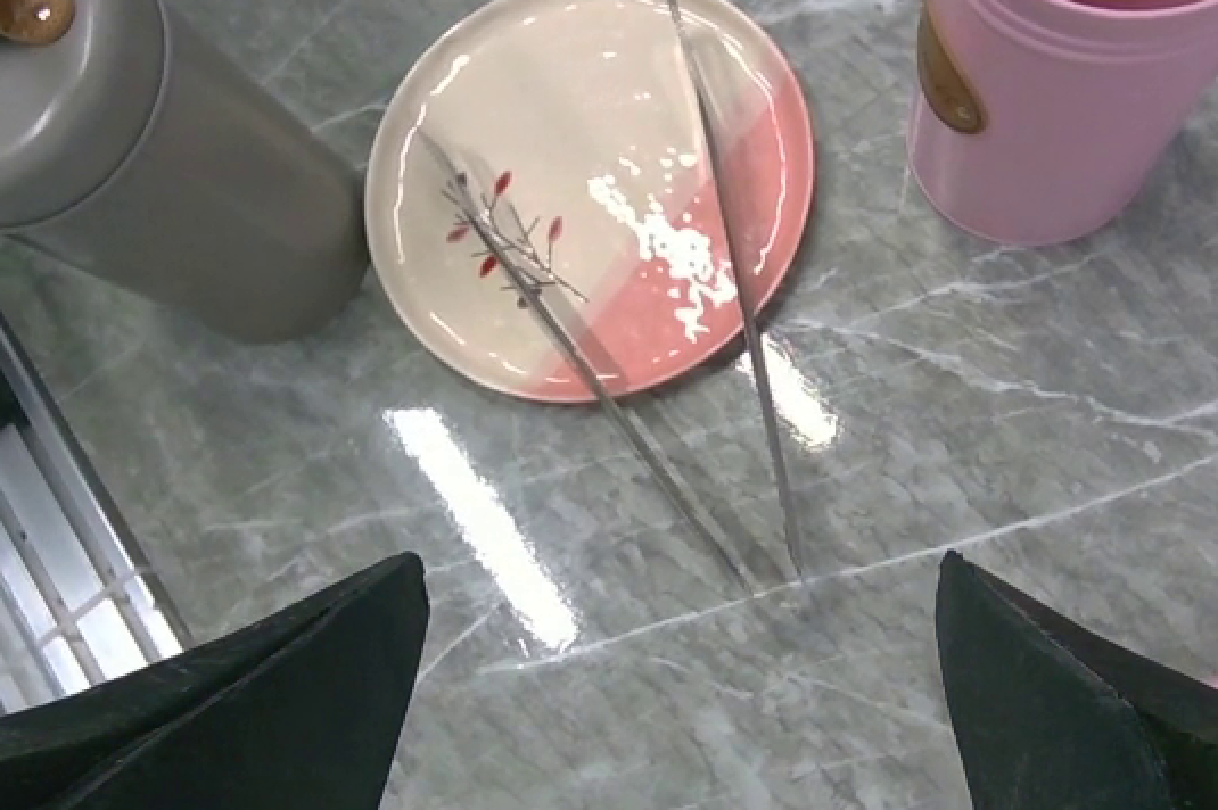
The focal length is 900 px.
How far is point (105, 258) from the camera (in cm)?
32.3
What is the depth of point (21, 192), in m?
0.279
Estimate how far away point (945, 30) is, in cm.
29.1
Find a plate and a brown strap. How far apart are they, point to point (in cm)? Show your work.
Plate: pixel (561, 89), depth ≈ 42.1 cm
Brown strap: pixel (950, 94), depth ≈ 31.3 cm
Difference across the image ≈ 16.1 cm
Depth difference = 42.1 − 31.3 = 10.8 cm
Straight-line distance = √(difference across the image² + depth difference²) = √(16.1² + 10.8²) = 19.4 cm
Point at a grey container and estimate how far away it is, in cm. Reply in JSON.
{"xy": [121, 146], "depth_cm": 29.1}
